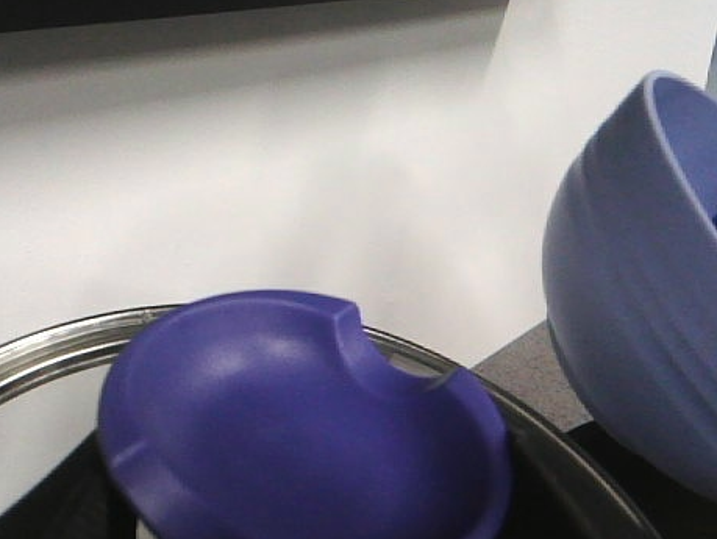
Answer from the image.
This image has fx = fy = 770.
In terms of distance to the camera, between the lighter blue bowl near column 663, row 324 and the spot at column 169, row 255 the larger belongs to the spot at column 169, row 255.
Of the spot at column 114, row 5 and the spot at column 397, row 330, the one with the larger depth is the spot at column 397, row 330.
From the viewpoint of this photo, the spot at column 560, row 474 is 9.8 cm away.
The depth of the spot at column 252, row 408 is 11.8 cm.
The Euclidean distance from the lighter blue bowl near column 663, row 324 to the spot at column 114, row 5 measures 17.4 cm.
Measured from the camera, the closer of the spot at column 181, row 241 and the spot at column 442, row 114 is the spot at column 181, row 241.
